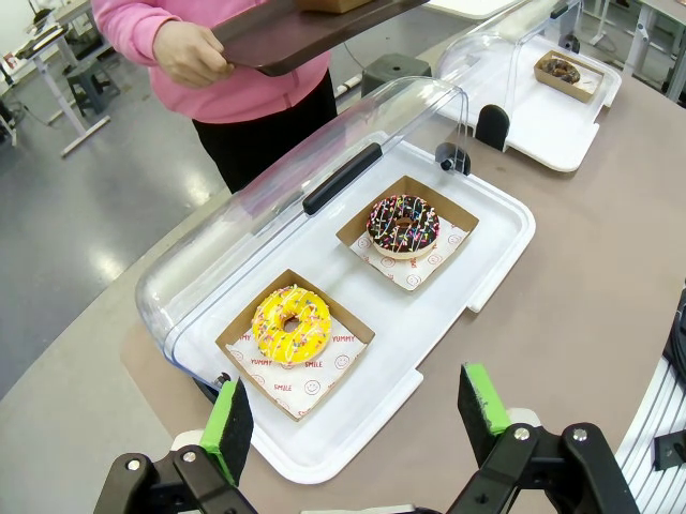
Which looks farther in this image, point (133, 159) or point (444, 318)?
point (133, 159)

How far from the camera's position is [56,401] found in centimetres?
132.3

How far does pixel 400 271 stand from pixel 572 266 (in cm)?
24.4

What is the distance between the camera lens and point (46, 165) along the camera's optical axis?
7.671ft

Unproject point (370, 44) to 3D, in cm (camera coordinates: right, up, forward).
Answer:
(20.2, 158.2, 251.4)

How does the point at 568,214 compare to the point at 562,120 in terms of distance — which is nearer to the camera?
the point at 568,214

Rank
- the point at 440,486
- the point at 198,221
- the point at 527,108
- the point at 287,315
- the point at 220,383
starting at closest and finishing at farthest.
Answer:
1. the point at 440,486
2. the point at 220,383
3. the point at 287,315
4. the point at 527,108
5. the point at 198,221

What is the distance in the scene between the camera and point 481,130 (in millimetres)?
591

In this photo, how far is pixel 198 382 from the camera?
43.9cm

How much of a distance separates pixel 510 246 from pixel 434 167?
177 millimetres

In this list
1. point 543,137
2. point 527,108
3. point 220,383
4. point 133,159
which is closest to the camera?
point 220,383

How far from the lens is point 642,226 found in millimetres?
486

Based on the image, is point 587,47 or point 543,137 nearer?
point 543,137

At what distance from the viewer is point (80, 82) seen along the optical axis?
7.879ft

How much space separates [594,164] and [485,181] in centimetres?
24.0

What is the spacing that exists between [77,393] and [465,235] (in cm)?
166.6

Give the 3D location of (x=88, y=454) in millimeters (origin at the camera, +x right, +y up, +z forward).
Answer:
(-1023, -775, 1190)

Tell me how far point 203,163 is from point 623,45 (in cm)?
350.7

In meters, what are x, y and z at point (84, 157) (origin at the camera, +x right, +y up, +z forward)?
(-1.844, 0.746, 2.277)

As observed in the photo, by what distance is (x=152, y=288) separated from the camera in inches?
12.61

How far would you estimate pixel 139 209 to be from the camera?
1.901 metres

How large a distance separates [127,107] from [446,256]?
299.3cm

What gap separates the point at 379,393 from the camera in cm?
41.2
